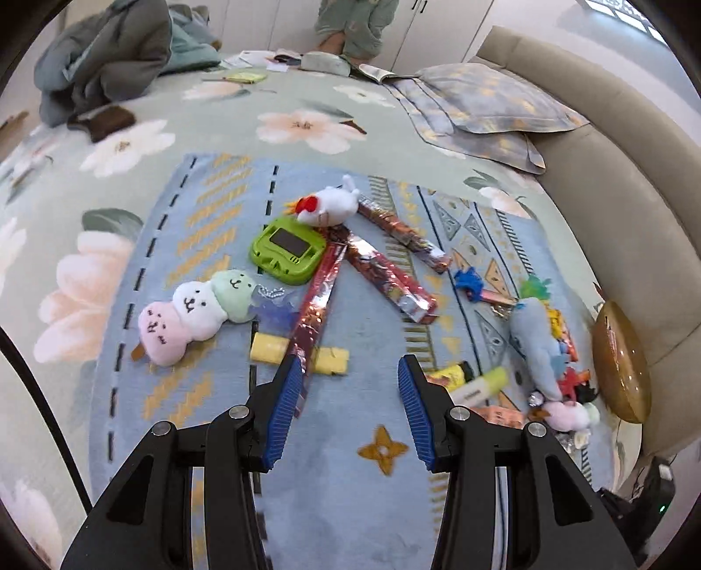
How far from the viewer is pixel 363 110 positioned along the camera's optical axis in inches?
22.67

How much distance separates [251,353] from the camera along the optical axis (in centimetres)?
19.9

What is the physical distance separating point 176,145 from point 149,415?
1.286 ft

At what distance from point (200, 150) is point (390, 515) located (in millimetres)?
502

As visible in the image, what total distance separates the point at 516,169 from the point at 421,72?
0.599 metres

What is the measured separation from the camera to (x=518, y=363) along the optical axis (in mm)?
279

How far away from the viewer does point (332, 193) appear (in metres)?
0.247

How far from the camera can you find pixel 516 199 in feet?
1.832

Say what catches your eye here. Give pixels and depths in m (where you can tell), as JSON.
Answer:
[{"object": "blue mat", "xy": [350, 482], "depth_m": 0.170}, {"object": "gold plate", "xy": [620, 360]}]

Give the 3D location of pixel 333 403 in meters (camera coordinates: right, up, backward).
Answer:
(-0.012, -0.088, -0.203)

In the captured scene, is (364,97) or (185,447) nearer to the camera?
(185,447)

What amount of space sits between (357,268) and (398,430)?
164 millimetres

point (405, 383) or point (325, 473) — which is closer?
point (405, 383)

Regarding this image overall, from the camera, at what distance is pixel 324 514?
0.151m

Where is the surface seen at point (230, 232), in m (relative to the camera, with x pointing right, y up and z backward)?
(-0.125, 0.065, -0.265)

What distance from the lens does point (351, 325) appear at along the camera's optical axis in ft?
0.808

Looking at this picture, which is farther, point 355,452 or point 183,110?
point 183,110

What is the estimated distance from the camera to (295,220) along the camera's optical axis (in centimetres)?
27.4
